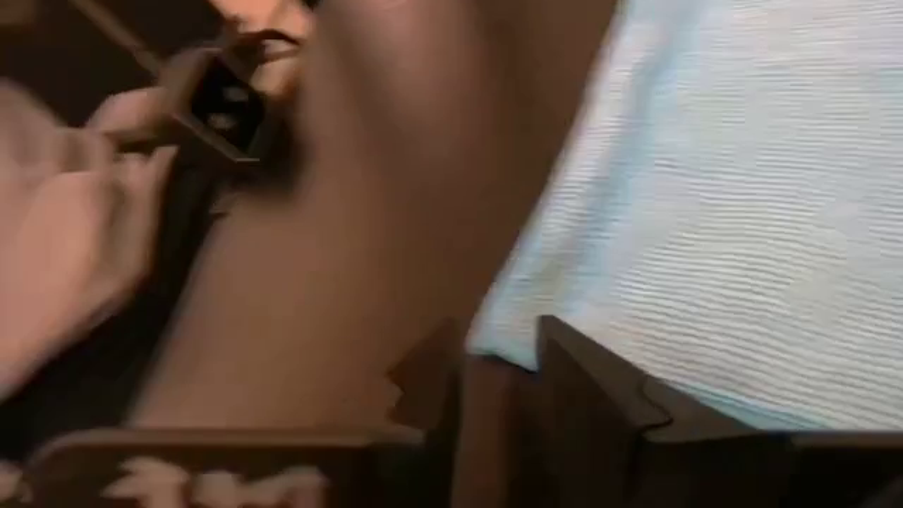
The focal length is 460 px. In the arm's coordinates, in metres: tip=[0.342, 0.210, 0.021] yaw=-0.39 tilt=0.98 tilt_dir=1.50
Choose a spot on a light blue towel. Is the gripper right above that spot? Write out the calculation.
Light blue towel: at (710, 249)
Going straight down, the gripper lands at: (528, 365)
Error right in the image ≈ 0.053 m
Error up in the image ≈ 0.024 m
Image right, in the arm's axes = (cos(yaw), sin(yaw)) = (cos(-0.39), sin(-0.39)) = (0.925, -0.380)
Image up, in the arm's axes = (-sin(yaw), cos(yaw)) = (0.380, 0.925)
Move = error right × image right + error up × image up = 0.053 × (0.925, -0.380) + 0.024 × (0.380, 0.925) = (0.058, 0.002) m
Goal = tip + move = (0.342, 0.210) + (0.058, 0.002) = (0.400, 0.212) m
Distance to move = √(0.058² + 0.002²) = 0.058 m
Lined up (within 0.02 m)? 0.058 ≥ 0.02, so no
